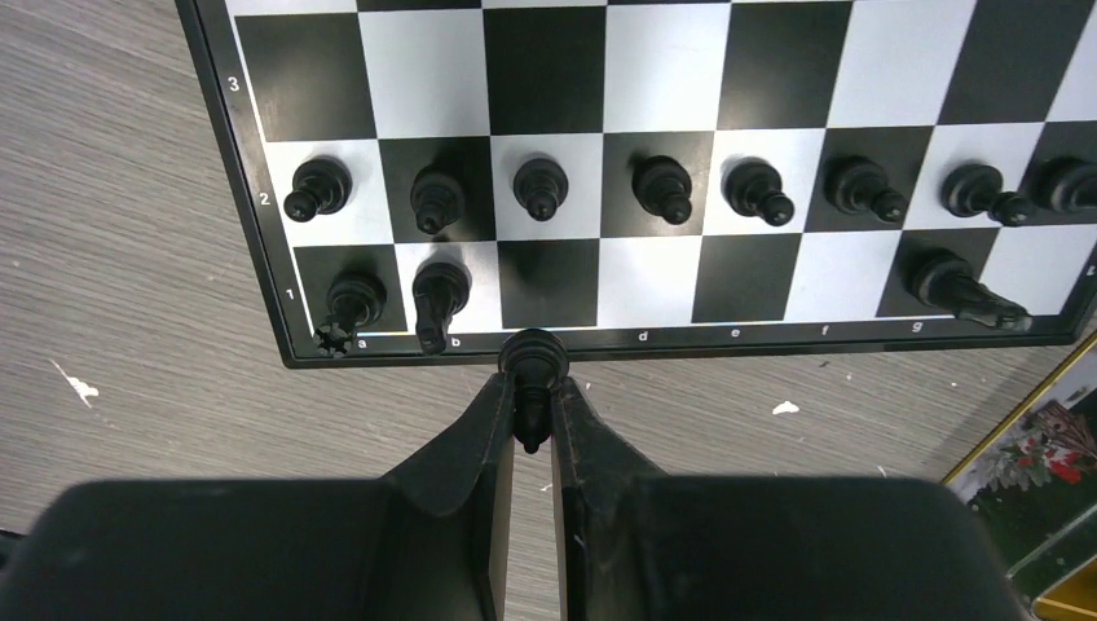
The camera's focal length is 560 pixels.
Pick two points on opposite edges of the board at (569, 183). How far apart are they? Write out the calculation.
Physical span ≈ 23.9 cm
Endpoints: (230, 183), (1036, 183)
Span in pixels = 1036 − 230 = 806 px
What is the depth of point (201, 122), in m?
0.168
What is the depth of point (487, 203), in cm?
16.5
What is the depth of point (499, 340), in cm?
19.0
